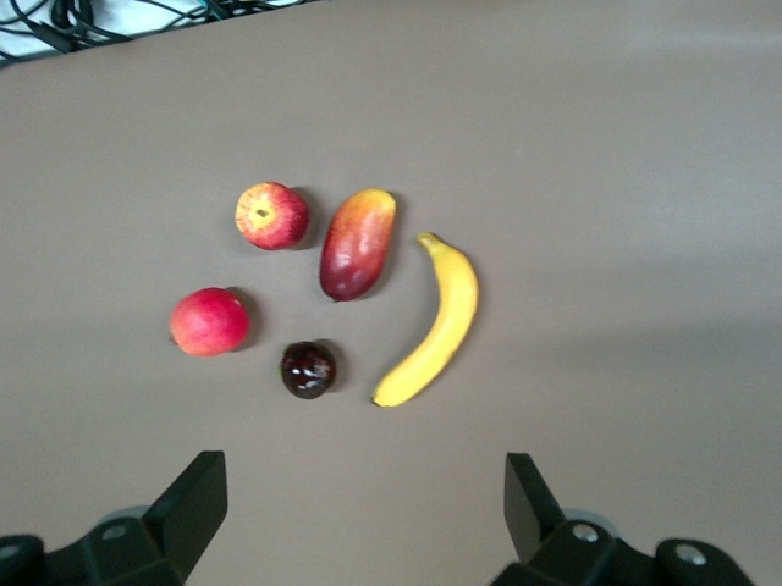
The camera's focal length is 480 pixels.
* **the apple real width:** 2.8 in
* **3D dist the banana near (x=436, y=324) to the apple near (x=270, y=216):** 7.8 in
